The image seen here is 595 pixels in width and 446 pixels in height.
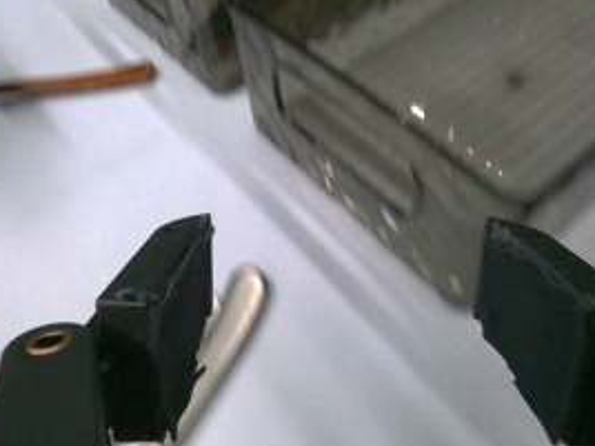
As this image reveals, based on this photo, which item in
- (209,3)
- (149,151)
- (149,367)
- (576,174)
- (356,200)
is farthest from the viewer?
(149,151)

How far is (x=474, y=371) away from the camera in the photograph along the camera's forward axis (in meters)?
0.18

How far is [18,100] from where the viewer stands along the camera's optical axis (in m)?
0.30

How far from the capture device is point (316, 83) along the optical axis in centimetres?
18.0

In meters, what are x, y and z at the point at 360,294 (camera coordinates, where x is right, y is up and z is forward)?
(0.026, -0.029, 0.202)

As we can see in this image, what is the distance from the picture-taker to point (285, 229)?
223 millimetres

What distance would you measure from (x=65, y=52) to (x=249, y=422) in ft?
0.89

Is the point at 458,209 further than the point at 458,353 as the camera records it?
No

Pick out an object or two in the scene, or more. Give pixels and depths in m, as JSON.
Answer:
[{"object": "knife", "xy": [212, 362], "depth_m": 0.185}]

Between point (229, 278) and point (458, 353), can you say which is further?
point (229, 278)

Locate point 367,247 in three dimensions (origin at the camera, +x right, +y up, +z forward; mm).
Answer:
(31, -11, 213)

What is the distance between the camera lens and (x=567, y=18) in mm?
292

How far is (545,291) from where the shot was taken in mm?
77

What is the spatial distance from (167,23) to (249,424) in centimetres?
21.8

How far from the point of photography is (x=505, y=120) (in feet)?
0.82

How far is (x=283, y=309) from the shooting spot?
20.1cm

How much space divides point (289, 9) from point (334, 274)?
0.13 m

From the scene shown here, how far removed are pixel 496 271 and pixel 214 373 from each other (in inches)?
4.86
